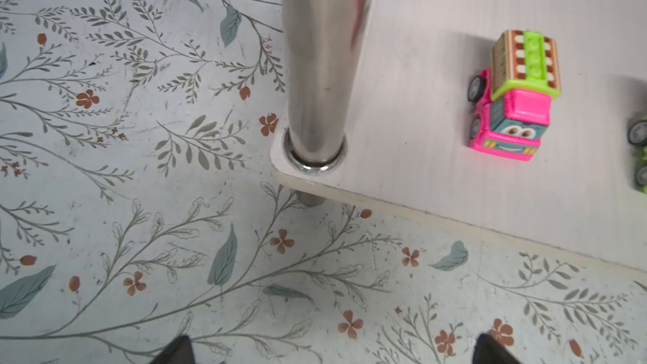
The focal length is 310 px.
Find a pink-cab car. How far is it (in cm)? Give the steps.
Pixel: (510, 108)
Edges: (472, 79), (550, 106)
Size in pixels = √((550 - 472)² + (106 - 79)²) = 83 px
Actual size ≈ 4.0 cm
Depth = focal length × actual size / size in pixels = 310 × 4.0 / 83 = 14.9 cm
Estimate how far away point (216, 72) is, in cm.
23.7
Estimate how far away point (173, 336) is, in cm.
17.6
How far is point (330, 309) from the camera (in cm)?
18.9
